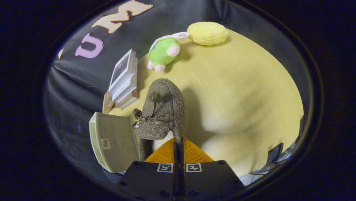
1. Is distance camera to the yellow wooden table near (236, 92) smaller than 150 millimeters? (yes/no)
No.
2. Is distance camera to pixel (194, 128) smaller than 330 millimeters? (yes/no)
Yes.
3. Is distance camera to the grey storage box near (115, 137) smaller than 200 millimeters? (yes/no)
No.
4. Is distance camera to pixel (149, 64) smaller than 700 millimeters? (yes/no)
Yes.
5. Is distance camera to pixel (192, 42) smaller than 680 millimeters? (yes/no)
Yes.
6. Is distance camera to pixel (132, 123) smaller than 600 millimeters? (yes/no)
Yes.
